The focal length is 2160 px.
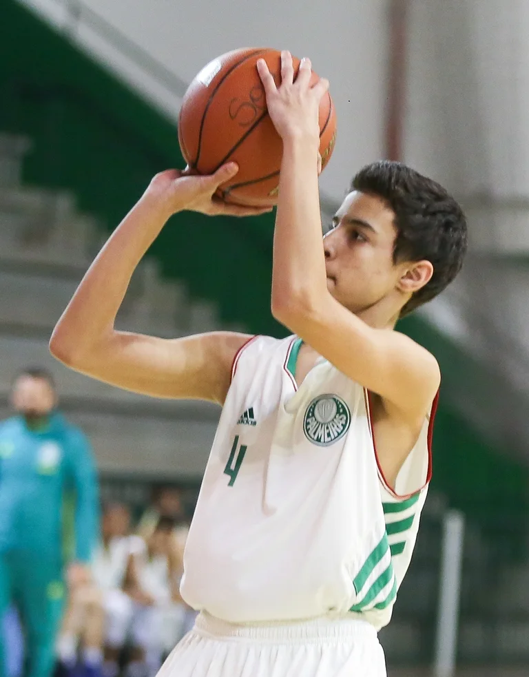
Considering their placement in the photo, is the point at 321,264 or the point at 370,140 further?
the point at 370,140

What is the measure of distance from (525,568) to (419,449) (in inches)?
302

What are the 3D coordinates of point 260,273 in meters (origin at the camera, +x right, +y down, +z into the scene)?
(-0.03, -0.44, 14.59)

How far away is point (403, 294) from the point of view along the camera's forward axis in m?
4.32

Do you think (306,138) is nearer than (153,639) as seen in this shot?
Yes

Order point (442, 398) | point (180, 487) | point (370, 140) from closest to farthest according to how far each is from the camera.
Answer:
point (370, 140) < point (442, 398) < point (180, 487)

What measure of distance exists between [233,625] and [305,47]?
659 centimetres

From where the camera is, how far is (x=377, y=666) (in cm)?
399

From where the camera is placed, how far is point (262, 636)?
3.92 meters

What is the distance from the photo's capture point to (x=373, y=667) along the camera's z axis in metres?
3.95

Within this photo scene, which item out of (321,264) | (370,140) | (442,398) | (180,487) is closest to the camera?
(321,264)

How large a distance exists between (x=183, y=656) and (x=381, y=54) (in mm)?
5914

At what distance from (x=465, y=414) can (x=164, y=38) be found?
3787 mm

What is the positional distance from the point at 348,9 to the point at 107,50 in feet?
16.2

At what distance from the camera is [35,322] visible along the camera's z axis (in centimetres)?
1448

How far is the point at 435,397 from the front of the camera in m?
4.23

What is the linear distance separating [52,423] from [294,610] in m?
7.44

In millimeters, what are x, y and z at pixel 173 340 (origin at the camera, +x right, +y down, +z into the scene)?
(-188, 4, 4449)

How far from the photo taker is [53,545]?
11102 mm

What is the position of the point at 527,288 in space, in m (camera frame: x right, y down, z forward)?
(1.17, -0.22, 9.56)

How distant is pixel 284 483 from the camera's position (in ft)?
13.0

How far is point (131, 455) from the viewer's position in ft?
47.1

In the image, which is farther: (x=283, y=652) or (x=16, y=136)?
(x=16, y=136)
